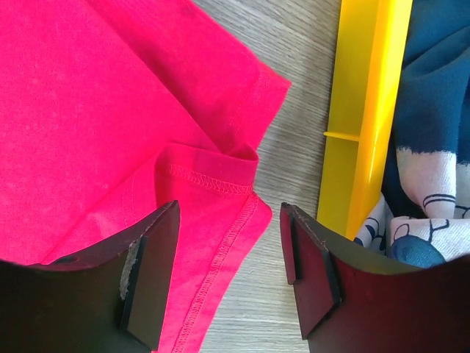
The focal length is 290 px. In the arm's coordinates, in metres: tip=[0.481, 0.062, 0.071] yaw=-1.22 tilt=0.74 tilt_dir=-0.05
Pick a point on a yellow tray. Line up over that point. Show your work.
Yellow tray: at (372, 29)
Where the gripper would land: (217, 198)
Error right in the picture ≈ 0.088 m
Error up in the picture ≈ 0.098 m
Picture right, in the arm's axes = (cos(yaw), sin(yaw)) = (cos(-1.22), sin(-1.22)) = (0.344, -0.939)
Picture up, in the arm's axes = (-sin(yaw), cos(yaw)) = (0.939, 0.344)
Move = error right × picture right + error up × picture up = 0.088 × (0.344, -0.939) + 0.098 × (0.939, 0.344) = (0.122, -0.049) m
New position = tip + move = (0.481, 0.062) + (0.122, -0.049) = (0.603, 0.013) m
Distance to move = √(0.122² + (-0.049)²) = 0.131 m
Lined up before the move (within 0.02 m)? 0.131 ≥ 0.02, so no
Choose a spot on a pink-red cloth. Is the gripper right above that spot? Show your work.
Pink-red cloth: at (136, 107)
Where the gripper would land: (217, 198)
Error right in the picture ≈ -0.043 m
Error up in the picture ≈ 0.053 m
Picture right, in the arm's axes = (cos(yaw), sin(yaw)) = (cos(-1.22), sin(-1.22)) = (0.344, -0.939)
Picture up, in the arm's axes = (-sin(yaw), cos(yaw)) = (0.939, 0.344)
Move = error right × picture right + error up × picture up = -0.043 × (0.344, -0.939) + 0.053 × (0.939, 0.344) = (0.035, 0.059) m
New position = tip + move = (0.481, 0.062) + (0.035, 0.059) = (0.516, 0.121) m
Distance to move = √(0.035² + 0.059²) = 0.069 m
Lined up (within 0.02 m)? 0.069 ≥ 0.02, so no
